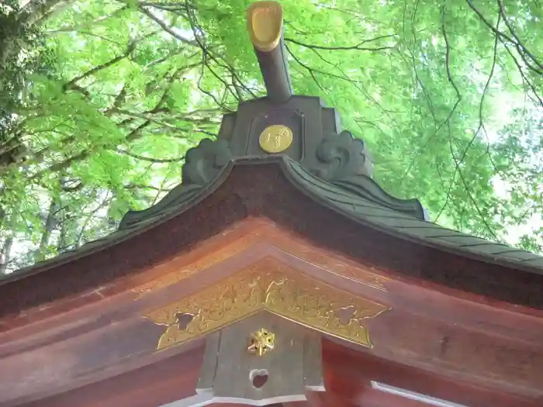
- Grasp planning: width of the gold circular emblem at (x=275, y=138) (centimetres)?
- 14.1 cm.
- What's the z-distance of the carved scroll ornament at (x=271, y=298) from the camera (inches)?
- 111.5 in.
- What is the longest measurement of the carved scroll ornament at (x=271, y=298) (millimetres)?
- 766 mm.
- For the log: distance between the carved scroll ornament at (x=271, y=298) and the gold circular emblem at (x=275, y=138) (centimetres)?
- 106.3 cm.
